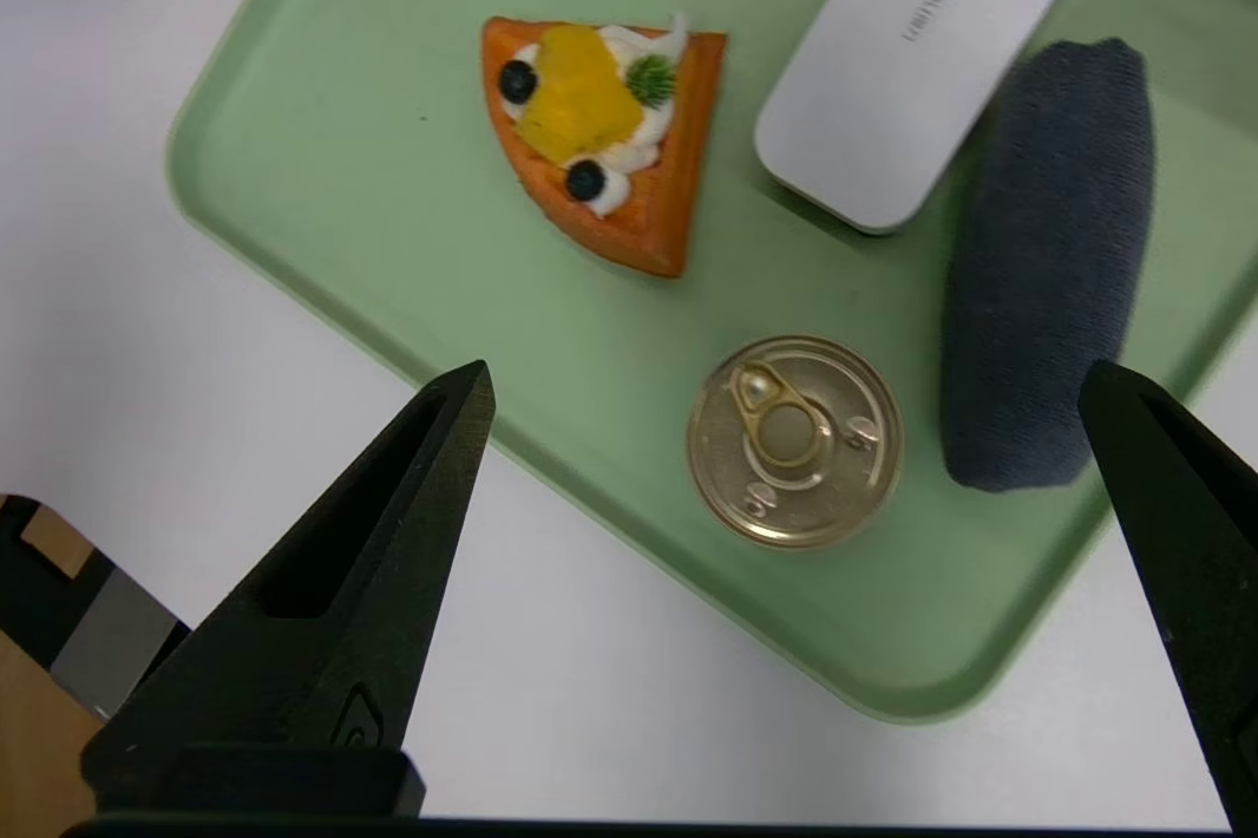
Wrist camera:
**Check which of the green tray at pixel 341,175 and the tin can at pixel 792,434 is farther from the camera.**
green tray

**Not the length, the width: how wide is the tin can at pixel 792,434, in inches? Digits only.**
2.6

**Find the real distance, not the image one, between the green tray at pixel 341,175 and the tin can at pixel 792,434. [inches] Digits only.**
8.5

